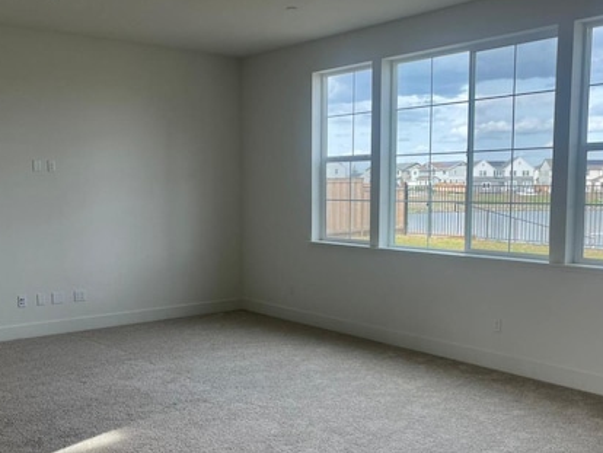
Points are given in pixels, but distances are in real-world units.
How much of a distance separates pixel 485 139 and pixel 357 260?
1634mm

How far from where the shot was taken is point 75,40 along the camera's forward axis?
631 centimetres

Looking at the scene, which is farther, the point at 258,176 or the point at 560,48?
the point at 258,176

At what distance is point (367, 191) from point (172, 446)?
11.0 ft

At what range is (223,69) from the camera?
24.2 ft

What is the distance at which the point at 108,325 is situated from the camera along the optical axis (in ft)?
21.7

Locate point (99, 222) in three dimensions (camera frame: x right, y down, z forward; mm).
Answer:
(-1938, -41, 6528)

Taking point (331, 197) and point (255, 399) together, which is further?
point (331, 197)

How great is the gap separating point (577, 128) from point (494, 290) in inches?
50.9

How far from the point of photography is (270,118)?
282 inches

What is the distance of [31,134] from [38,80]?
1.60 ft

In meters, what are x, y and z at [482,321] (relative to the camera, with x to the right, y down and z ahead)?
(1.38, 0.72, 5.24)

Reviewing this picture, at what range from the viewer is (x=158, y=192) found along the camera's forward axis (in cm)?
691

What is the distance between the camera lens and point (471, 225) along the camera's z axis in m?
5.44

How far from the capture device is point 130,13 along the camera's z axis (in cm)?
549

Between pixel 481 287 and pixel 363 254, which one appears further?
pixel 363 254

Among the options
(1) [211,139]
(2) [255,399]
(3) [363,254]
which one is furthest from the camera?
(1) [211,139]

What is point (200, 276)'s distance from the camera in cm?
728

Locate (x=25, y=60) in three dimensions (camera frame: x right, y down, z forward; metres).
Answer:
(-2.43, -1.46, 6.02)

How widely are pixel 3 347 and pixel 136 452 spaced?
276 cm

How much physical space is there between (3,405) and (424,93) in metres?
3.98

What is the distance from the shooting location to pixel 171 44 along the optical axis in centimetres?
675

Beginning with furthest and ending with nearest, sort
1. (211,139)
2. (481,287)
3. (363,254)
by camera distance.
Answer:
1. (211,139)
2. (363,254)
3. (481,287)
